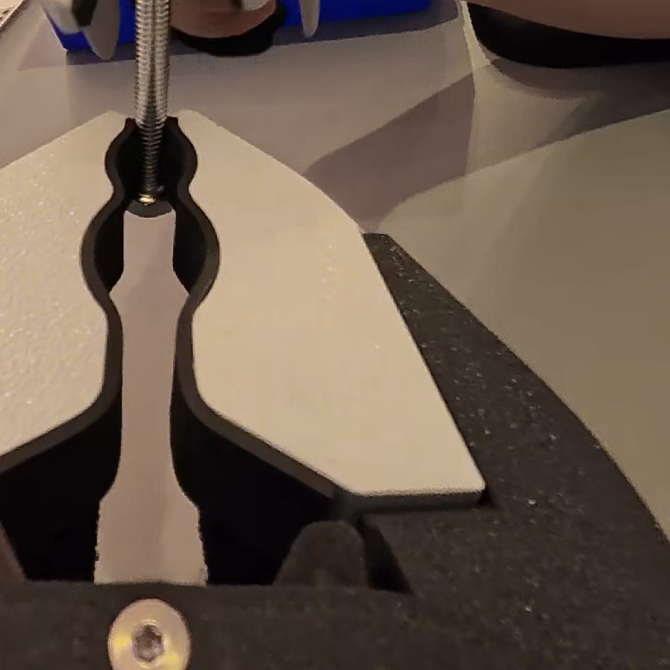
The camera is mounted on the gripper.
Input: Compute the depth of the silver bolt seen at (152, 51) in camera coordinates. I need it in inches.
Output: The depth is 4.0 inches.
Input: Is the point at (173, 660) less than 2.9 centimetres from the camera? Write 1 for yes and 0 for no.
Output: 0
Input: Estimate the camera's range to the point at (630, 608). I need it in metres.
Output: Close to 0.071 metres.
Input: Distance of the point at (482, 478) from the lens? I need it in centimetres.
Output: Depth: 7.6 centimetres.
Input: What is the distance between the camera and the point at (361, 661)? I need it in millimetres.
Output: Its depth is about 58 millimetres.
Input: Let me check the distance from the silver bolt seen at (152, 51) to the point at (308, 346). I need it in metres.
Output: Best guess: 0.054 metres.
